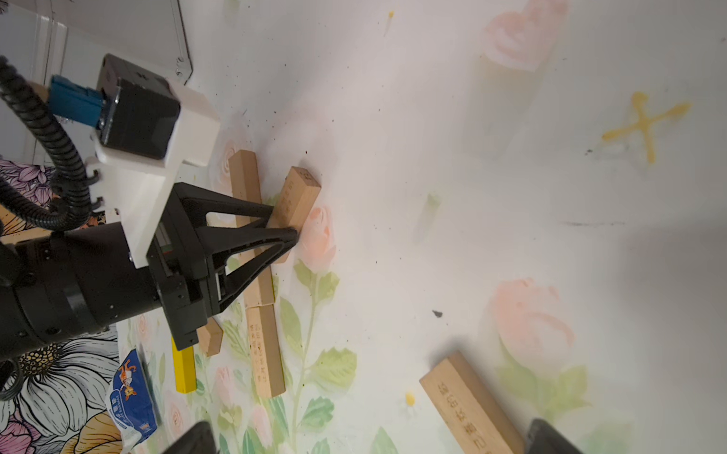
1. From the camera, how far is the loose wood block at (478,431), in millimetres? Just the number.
153
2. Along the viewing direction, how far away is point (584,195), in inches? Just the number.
5.5
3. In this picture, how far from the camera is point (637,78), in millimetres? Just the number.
131
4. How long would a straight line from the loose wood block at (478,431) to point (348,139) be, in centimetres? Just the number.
18.7
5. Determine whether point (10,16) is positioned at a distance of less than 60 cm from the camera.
yes
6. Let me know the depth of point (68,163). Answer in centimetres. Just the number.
14.9
